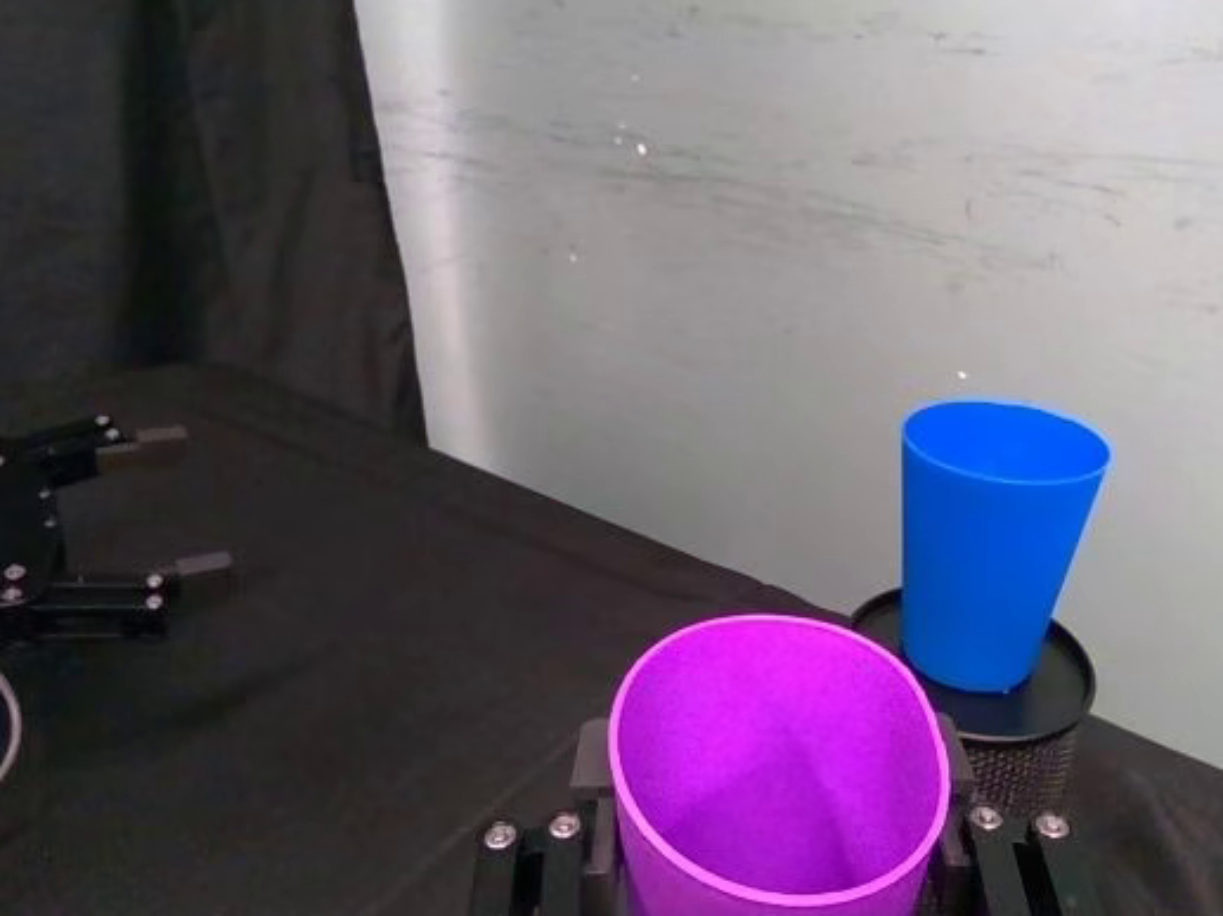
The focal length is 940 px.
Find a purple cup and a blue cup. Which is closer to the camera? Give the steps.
Purple cup: pixel (777, 744), depth ≈ 17.0 cm
Blue cup: pixel (975, 547), depth ≈ 27.7 cm
Depths: 17.0 < 27.7
Answer: purple cup
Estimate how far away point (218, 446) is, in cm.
67.3
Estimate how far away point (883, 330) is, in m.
0.76
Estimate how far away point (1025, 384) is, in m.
0.71
